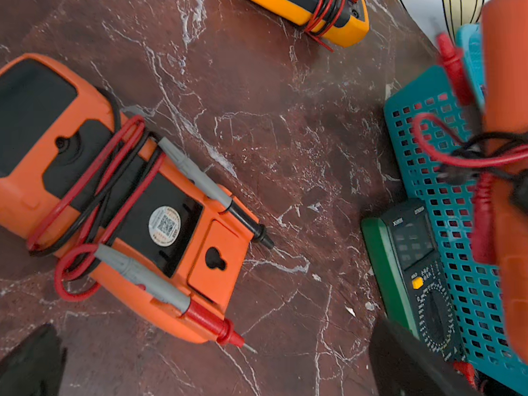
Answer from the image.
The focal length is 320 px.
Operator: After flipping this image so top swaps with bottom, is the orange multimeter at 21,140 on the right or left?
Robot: Left
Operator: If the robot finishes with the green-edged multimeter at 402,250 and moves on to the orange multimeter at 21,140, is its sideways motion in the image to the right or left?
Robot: Left
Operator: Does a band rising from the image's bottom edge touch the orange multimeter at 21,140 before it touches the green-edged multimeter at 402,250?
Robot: No
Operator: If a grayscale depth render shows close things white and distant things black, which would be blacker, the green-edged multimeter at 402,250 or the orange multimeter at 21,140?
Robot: The green-edged multimeter
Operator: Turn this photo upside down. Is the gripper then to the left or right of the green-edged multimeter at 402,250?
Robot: Right
